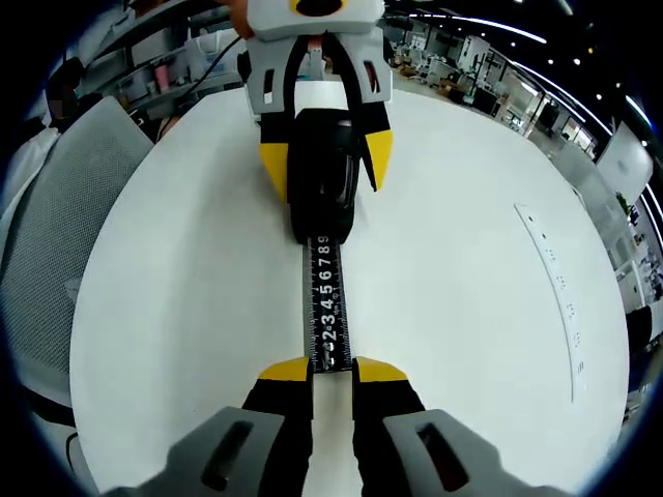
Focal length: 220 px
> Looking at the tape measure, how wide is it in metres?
0.023 metres.
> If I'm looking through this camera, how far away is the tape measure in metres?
0.118 metres.
